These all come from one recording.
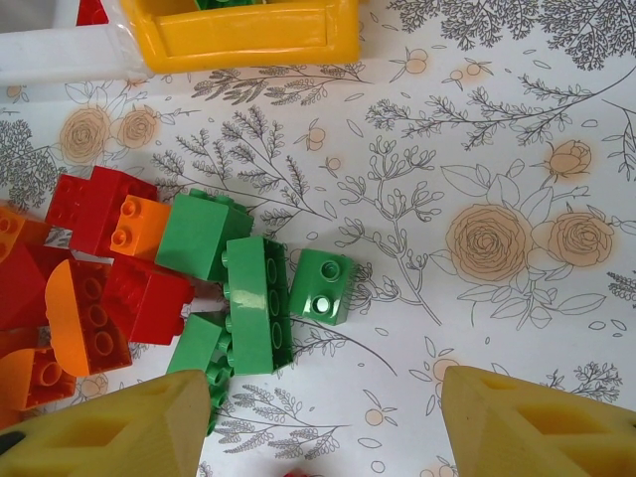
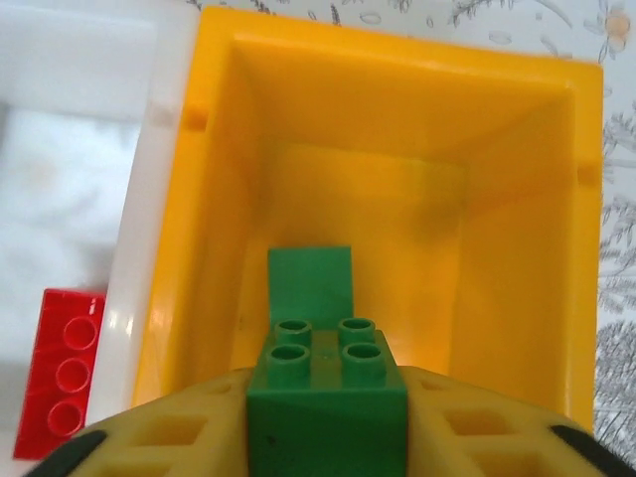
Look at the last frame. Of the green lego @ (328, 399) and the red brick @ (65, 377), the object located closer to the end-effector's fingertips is the green lego.
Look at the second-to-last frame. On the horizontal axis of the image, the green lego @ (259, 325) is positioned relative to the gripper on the left.
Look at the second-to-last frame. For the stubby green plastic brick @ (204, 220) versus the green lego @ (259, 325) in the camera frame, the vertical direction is up.
